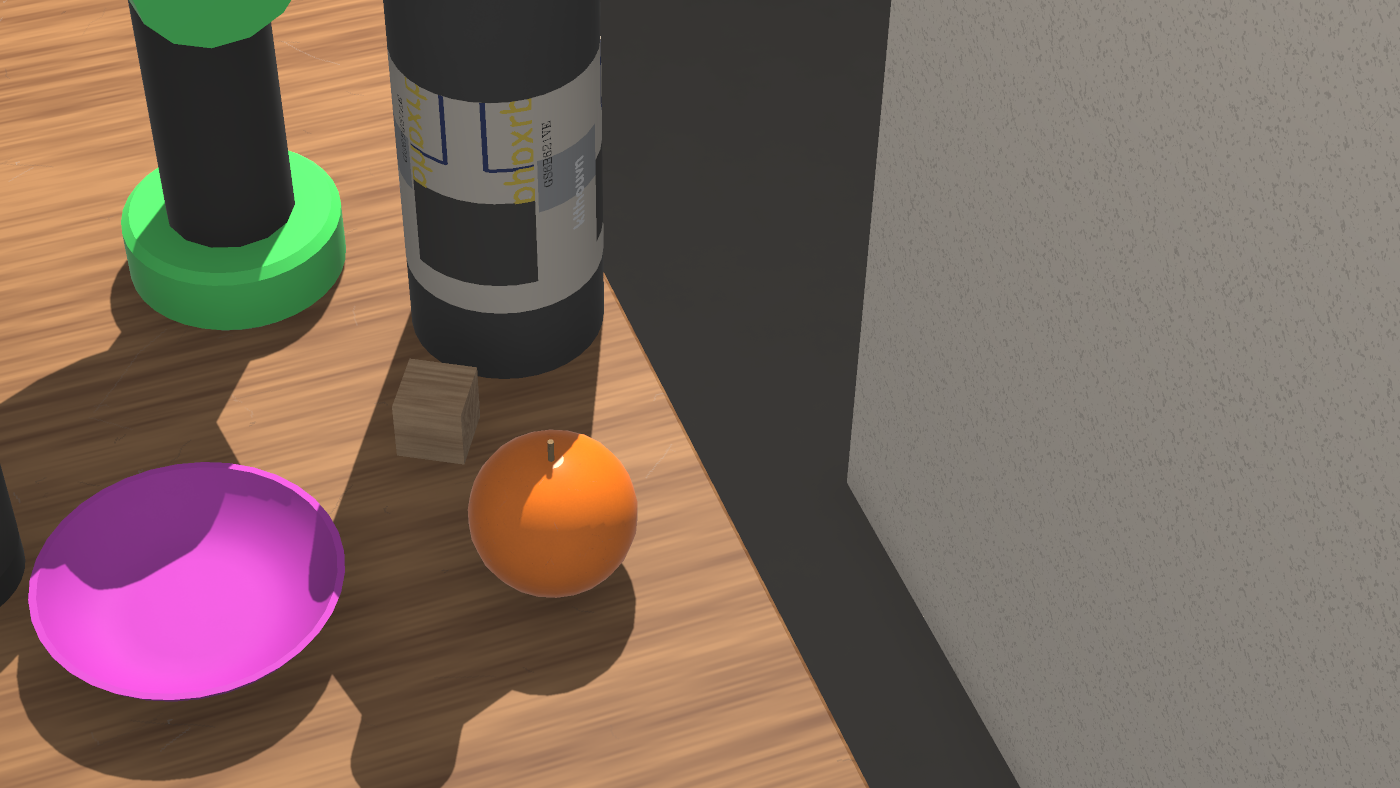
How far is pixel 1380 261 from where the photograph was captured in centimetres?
110.5

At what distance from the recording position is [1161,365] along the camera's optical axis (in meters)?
1.343

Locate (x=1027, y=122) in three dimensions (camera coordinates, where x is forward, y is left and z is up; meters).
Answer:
(1.434, -0.197, 0.163)

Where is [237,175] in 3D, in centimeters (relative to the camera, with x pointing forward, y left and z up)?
(104.1, 20.2, 9.6)

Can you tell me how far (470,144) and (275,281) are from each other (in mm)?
145

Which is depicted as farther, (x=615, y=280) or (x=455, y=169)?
(x=615, y=280)

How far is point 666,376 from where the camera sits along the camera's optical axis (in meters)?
2.009

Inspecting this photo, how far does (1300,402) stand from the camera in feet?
3.955

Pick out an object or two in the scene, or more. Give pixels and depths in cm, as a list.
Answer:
- cube (436, 411): 100.5 cm

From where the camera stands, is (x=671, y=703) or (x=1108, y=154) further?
(x=1108, y=154)

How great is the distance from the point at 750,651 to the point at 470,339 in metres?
0.199

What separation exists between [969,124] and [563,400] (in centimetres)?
54.8

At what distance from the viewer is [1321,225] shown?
3.760ft

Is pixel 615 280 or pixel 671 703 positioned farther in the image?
pixel 615 280

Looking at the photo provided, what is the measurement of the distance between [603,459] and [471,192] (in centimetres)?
12.9

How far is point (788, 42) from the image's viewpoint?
234.3cm

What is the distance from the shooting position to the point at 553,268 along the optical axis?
40.33 inches

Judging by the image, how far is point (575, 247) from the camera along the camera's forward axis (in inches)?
40.42
